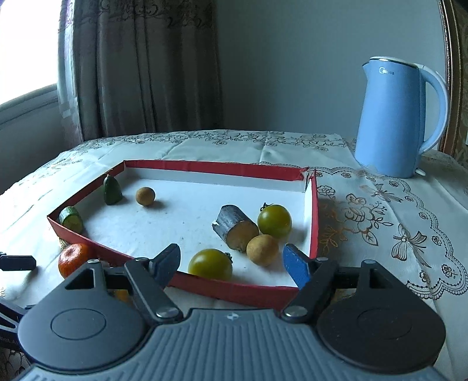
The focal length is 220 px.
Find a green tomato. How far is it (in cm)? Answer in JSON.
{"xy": [211, 263], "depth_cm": 16.2}
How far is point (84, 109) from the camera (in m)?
0.690
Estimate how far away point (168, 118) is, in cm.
101.8
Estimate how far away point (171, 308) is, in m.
0.059
